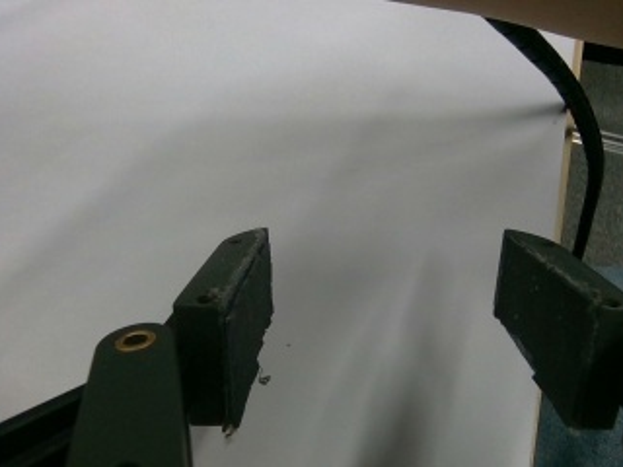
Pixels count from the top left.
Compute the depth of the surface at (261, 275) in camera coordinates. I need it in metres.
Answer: roughly 0.094 metres
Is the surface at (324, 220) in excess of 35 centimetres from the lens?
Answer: no
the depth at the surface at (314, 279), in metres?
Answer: roughly 0.164 metres
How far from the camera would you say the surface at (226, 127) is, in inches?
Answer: roughly 9.0 inches
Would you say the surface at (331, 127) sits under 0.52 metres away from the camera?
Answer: yes
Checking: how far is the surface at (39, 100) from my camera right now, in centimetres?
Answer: roughly 25.5 centimetres
